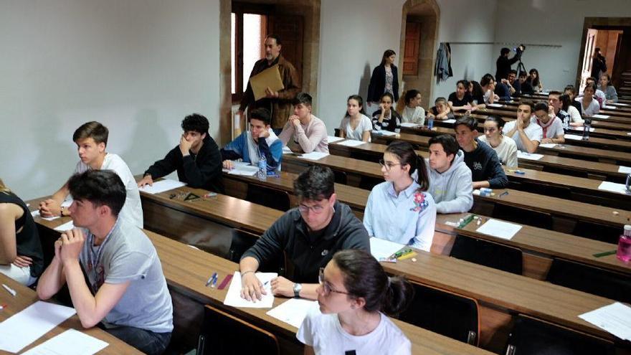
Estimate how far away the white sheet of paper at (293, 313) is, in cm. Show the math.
Opposite edges: (266, 312), (319, 311)
True span ≈ 23.9 cm
Span in pixels = √((319 − 266)² + (312 − 311)²) = 53 px
Focal length ≈ 530 px
Distance from the camera = focal length × true span ÷ span in pixels = 530 × 23.9 ÷ 53 = 239.0 cm
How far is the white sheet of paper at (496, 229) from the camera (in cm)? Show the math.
Opposite edges: (476, 231), (521, 226)
True span ≈ 31.6 cm
Span in pixels = √((521 − 476)² + (231 − 226)²) = 45 px
Distance from the camera = focal length × true span ÷ span in pixels = 530 × 31.6 ÷ 45 = 372.2 cm
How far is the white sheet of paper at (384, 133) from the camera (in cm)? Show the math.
Opposite edges: (372, 130), (396, 134)
True span ≈ 34.4 cm
Span in pixels = √((396 − 372)² + (134 − 130)²) = 24 px
Distance from the camera = focal length × true span ÷ span in pixels = 530 × 34.4 ÷ 24 = 759.7 cm
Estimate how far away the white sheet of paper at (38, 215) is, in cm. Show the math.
Opposite edges: (30, 211), (60, 217)
True span ≈ 20.7 cm
Span in pixels = √((60 − 30)² + (217 − 211)²) = 31 px
Distance from the camera = focal length × true span ÷ span in pixels = 530 × 20.7 ÷ 31 = 353.9 cm
